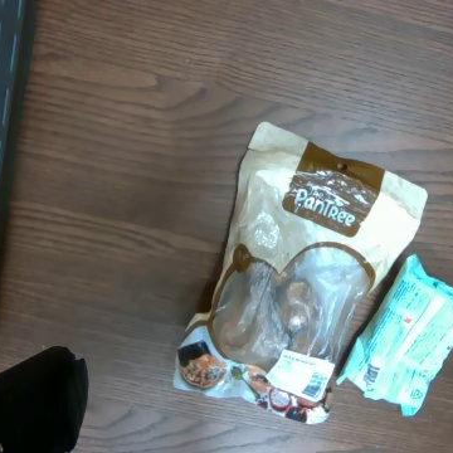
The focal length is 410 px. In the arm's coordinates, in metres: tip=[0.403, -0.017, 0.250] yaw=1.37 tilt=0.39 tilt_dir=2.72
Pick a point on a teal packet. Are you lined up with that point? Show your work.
Teal packet: pixel (422, 320)
Where the gripper would land: (250, 247)
Error right in the picture ≈ 0.142 m
Error up in the picture ≈ -0.060 m
Picture right, in the arm's axes = (cos(yaw), sin(yaw)) = (cos(1.37), sin(1.37)) = (0.199, 0.980)
Picture up, in the arm's axes = (-sin(yaw), cos(yaw)) = (-0.980, 0.199)
Move = error right × picture right + error up × picture up = 0.142 × (0.199, 0.980) + (-0.060) × (-0.980, 0.199) = (0.087, 0.127) m
New position = tip + move = (0.403, -0.017) + (0.087, 0.127) = (0.490, 0.110) m
Distance to move = √(0.087² + 0.127²) = 0.154 m
Lined up (within 0.02 m)? 0.154 ≥ 0.02, so no
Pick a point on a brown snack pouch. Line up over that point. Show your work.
Brown snack pouch: pixel (327, 212)
Where the gripper would land: (250, 247)
Error right in the picture ≈ 0.063 m
Error up in the picture ≈ 0.028 m
Picture right, in the arm's axes = (cos(yaw), sin(yaw)) = (cos(1.37), sin(1.37)) = (0.199, 0.980)
Picture up, in the arm's axes = (-sin(yaw), cos(yaw)) = (-0.980, 0.199)
Move = error right × picture right + error up × picture up = 0.063 × (0.199, 0.980) + 0.028 × (-0.980, 0.199) = (-0.015, 0.067) m
New position = tip + move = (0.403, -0.017) + (-0.015, 0.067) = (0.388, 0.050) m
Distance to move = √((-0.015)² + 0.067²) = 0.069 m
Lined up already (within 0.02 m)? 0.069 ≥ 0.02, so no
